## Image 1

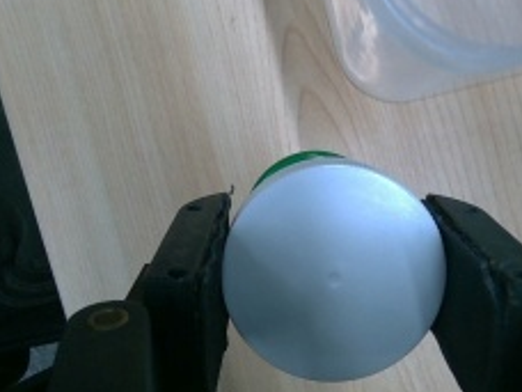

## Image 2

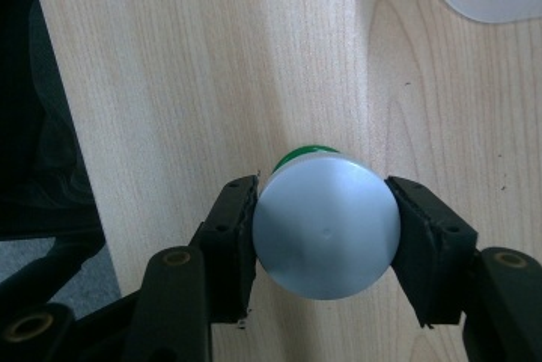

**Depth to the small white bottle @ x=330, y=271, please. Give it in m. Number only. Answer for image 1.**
0.086

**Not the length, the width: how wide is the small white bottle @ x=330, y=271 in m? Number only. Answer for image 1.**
0.039

